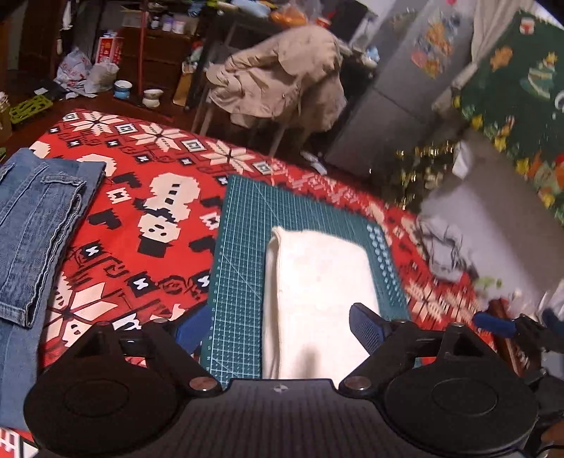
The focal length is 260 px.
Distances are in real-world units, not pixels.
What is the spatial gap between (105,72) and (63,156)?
1.578 meters

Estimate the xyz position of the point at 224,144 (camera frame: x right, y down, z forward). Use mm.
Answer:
(-103, -185, 446)

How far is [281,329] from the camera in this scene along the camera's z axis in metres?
0.227

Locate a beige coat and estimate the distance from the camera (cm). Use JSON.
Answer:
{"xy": [279, 81], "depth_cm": 86.4}

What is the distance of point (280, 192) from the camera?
421mm

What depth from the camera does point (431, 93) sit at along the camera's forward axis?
1.214m

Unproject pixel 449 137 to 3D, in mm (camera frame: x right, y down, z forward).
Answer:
(1017, -659, 1246)

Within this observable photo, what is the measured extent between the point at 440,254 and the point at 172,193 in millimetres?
512

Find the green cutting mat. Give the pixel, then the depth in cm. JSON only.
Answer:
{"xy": [243, 246], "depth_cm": 31.8}

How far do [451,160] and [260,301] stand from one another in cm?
146.6

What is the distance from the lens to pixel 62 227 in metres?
0.196

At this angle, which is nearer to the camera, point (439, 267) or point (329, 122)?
point (439, 267)

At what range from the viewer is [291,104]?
899 millimetres

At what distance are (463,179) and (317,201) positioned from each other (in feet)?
4.152

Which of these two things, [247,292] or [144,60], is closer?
[247,292]

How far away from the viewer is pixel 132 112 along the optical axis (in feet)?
4.049

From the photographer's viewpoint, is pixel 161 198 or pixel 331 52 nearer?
pixel 161 198

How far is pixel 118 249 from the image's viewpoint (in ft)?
0.786

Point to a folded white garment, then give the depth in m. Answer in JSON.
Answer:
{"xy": [317, 282], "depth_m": 0.283}

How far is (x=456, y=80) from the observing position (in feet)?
3.242
